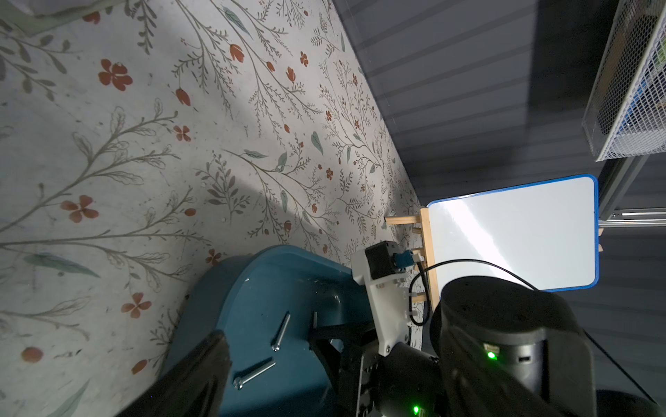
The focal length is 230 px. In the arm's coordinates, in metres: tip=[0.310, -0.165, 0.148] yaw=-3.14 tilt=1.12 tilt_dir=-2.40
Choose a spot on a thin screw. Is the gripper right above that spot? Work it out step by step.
Thin screw: at (241, 379)
Spot straight below the gripper: (190, 307)
Error right in the picture: about 0.052 m
Error up in the picture: about -0.063 m
Picture right, in the arm's axes = (cos(yaw), sin(yaw)) = (cos(-3.14), sin(-3.14)) = (-1.000, -0.002)
Picture up, in the arm's axes = (-sin(yaw), cos(yaw)) = (0.002, -1.000)
Move = error right * picture right + error up * picture up = 0.052 * (-1.000, -0.002) + (-0.063) * (0.002, -1.000) = (-0.052, 0.063) m
New position = tip + move = (0.310, -0.165) + (-0.052, 0.063) = (0.258, -0.102) m
Length of the move = sqrt((-0.052)^2 + 0.063^2) = 0.082 m
Lined up (within 0.02 m)? 0.082 >= 0.02, so no
